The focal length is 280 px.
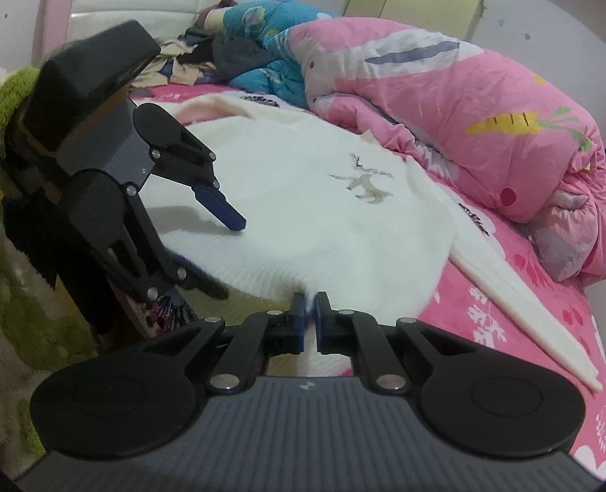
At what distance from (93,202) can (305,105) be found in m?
0.727

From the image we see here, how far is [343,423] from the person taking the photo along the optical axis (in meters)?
0.045

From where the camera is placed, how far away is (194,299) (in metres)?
0.164

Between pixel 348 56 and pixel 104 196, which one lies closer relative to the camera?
pixel 104 196

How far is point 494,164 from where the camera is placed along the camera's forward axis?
545mm

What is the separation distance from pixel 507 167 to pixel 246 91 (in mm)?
725

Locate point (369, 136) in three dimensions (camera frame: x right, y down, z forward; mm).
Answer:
(135, -229, 600)

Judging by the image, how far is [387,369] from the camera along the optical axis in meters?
0.060

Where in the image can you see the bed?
(534,285)

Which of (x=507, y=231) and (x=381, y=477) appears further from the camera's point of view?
(x=507, y=231)

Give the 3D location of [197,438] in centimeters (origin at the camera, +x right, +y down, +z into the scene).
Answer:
(-2.0, 3.6, 3.9)

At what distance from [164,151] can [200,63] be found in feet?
2.360

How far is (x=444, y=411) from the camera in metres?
0.044

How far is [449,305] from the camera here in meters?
0.281

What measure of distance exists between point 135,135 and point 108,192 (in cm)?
4.5

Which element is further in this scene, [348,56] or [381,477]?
[348,56]

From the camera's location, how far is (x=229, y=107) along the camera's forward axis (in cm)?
43.5

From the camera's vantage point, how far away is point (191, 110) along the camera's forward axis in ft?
1.361
